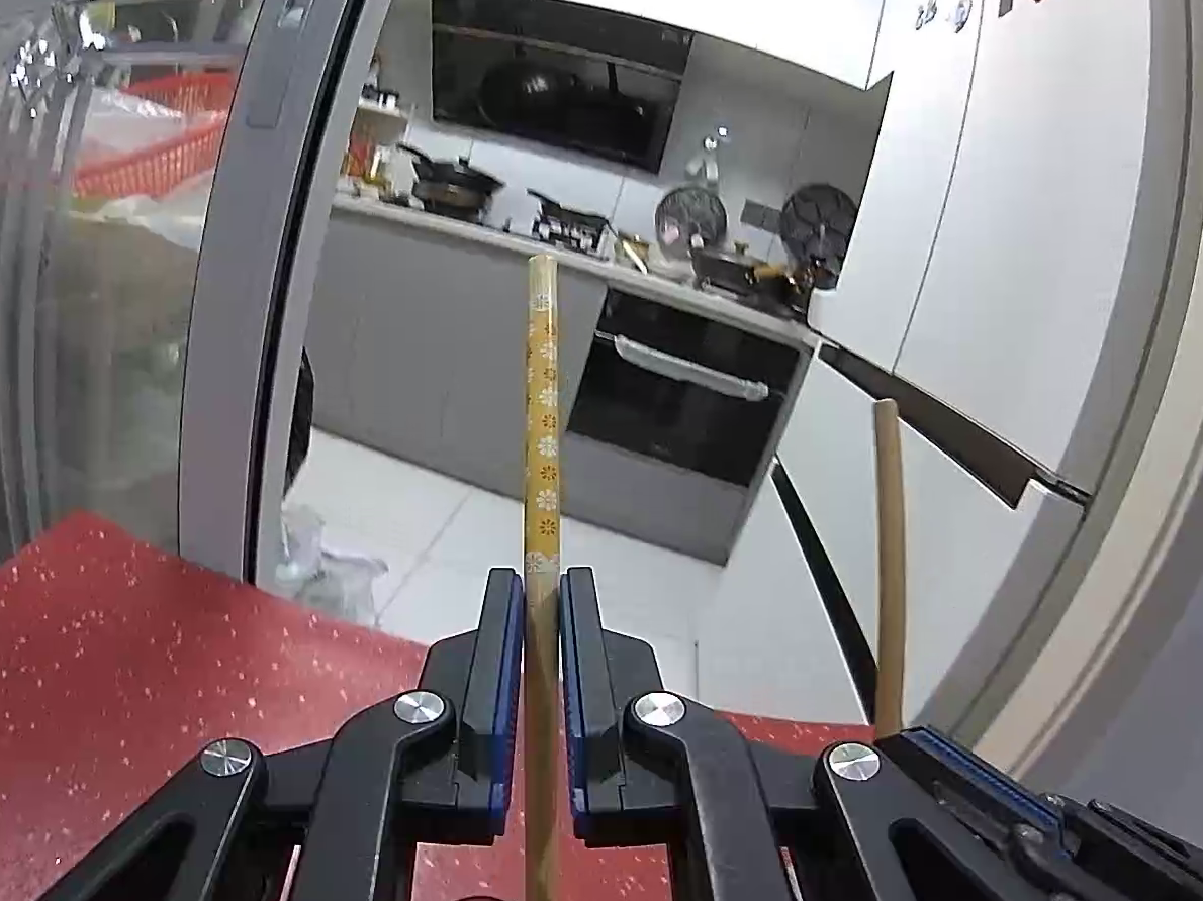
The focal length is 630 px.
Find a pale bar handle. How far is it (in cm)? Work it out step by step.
Location: (692, 369)
Endpoints: (613, 346), (766, 397)
Span in the image = √((766 - 613)² + (397 - 346)²) = 161 px
True span ≈ 45.9 cm
Depth = focal length · true span / span in the image = 630 · 45.9 / 161 = 179.6 cm
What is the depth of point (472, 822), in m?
0.066
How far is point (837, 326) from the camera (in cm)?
111.1
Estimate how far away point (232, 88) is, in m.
0.376
